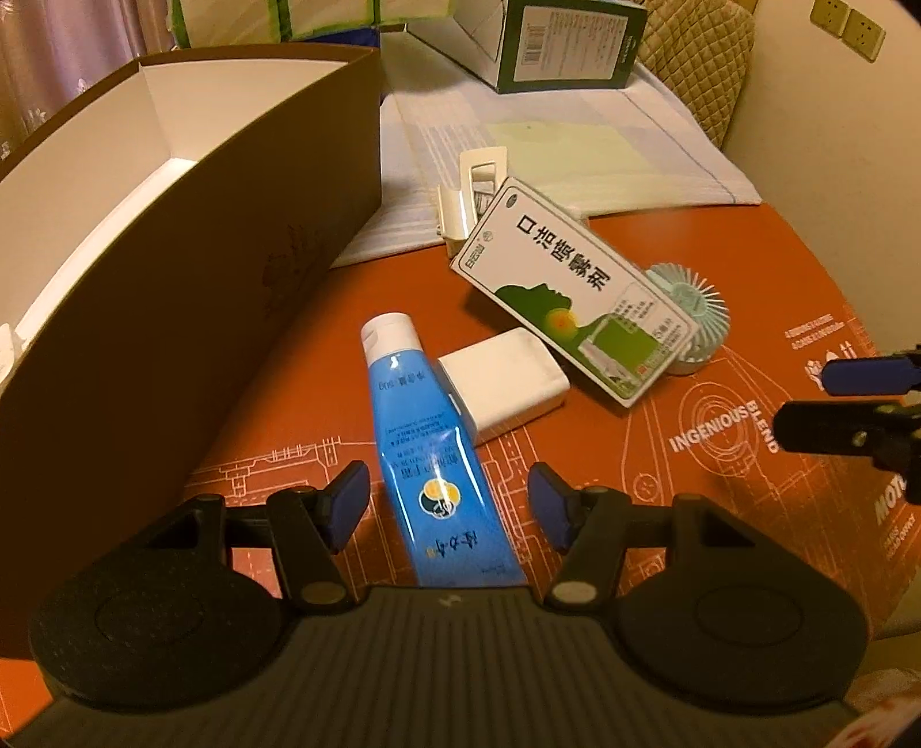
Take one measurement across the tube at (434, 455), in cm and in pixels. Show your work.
Actual span ~ 4.1 cm
Endpoints: (383, 476), (471, 442)
Span in the image = sqrt((471 - 383)**2 + (476 - 442)**2) = 94 px
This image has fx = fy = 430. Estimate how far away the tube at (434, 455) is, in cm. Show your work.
Distance = focal length * actual span / span in the image = 430 * 4.1 / 94 = 18.8 cm
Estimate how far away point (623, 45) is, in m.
0.377
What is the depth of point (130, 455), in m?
0.133
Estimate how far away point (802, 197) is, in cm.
61.5
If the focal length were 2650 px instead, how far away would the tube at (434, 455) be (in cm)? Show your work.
Distance = focal length * actual span / span in the image = 2650 * 4.1 / 94 = 115.6 cm
